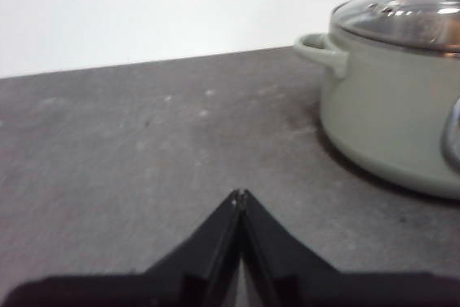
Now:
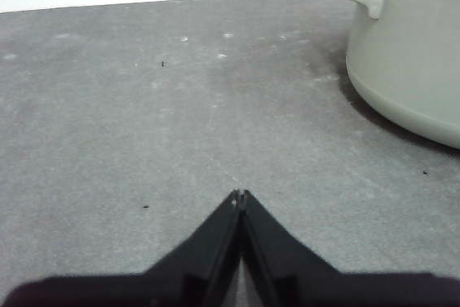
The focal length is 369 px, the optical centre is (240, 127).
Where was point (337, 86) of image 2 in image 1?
[314, 138]
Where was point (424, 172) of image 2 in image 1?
[402, 220]
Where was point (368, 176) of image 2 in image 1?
[349, 227]
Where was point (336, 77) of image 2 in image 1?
[313, 129]
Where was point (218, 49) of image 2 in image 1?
[200, 106]
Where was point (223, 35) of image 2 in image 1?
[205, 93]
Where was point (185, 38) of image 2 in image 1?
[168, 97]
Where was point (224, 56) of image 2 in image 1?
[206, 113]
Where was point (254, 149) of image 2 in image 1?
hidden
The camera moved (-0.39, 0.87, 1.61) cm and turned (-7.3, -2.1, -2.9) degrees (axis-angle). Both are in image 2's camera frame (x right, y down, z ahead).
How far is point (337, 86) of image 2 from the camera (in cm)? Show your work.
In image 1: (314, 138)
Lens distortion: small
Without the rotation = (314, 138) rotated by (7.3, 2.1, 2.9) degrees = (329, 95)
Disparity in y = 95 − 86 = 9 px, too small to triangulate
Depth by eye ≈ 41.7 cm
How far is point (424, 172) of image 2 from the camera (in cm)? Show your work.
In image 1: (402, 220)
Lens distortion: small
Without the rotation = (402, 220) rotated by (7.3, 2.1, 2.9) degrees = (410, 181)
Disparity in x = 410 − 424 = -14 px
Pixels from centre = 410 − 240 = 170 px
Depth = (focal length × move right − pixels from centre × move ahead) ÷ disparity = (369 × (-0.39) − 170 × 1.61) ÷ (-14) = (-143.91 − 273.7) ÷ (-14) = -417.61 ÷ (-14) = 29.8 cm
